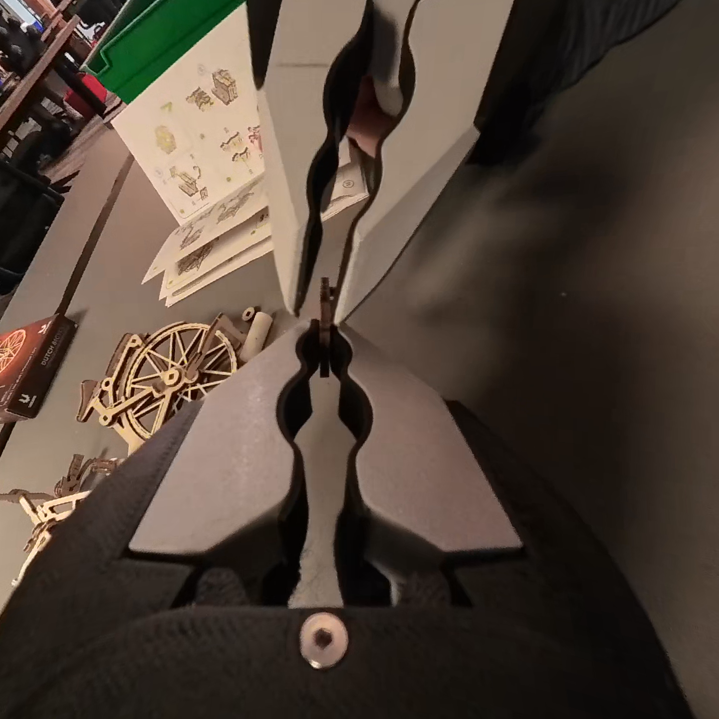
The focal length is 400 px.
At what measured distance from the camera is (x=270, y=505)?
69mm

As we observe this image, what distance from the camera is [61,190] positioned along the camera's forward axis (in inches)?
112.68

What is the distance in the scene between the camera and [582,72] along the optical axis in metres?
0.20

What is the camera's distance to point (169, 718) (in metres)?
0.04

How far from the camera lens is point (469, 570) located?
63 mm

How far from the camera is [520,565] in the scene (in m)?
0.07

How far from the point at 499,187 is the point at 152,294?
0.25 m

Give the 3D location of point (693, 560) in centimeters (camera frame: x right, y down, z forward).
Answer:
(8.2, 5.0, 10.6)

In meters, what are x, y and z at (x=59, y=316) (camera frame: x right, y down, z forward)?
(-0.264, -0.038, 0.330)

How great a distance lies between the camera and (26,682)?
0.05 metres

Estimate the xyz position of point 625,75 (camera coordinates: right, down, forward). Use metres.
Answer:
(0.114, -0.124, 0.187)

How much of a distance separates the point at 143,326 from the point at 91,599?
27.2 centimetres

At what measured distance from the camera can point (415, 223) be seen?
117 millimetres

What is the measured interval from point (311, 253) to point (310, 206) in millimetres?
13

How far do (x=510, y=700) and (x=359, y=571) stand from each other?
102 millimetres

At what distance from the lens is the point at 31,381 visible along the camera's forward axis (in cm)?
30.6
